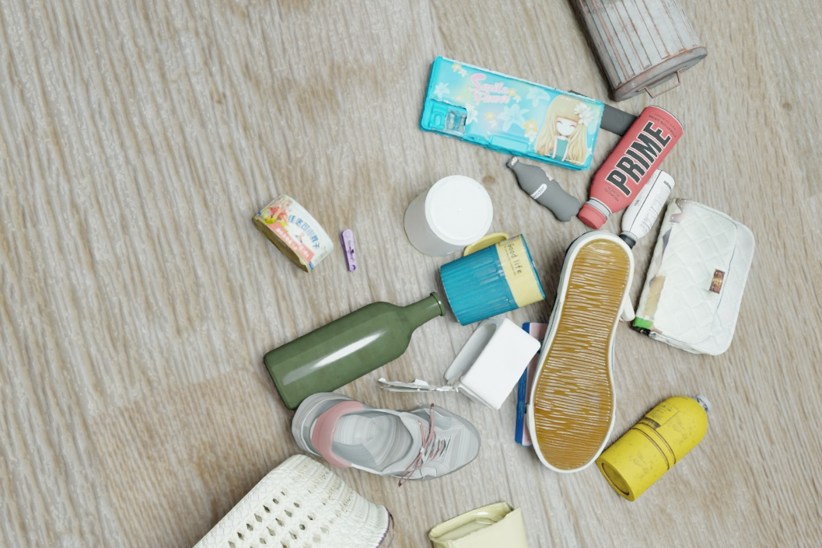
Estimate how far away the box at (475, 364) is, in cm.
83.1
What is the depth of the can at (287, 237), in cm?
79.2
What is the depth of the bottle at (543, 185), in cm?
92.0
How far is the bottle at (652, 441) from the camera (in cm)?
92.5
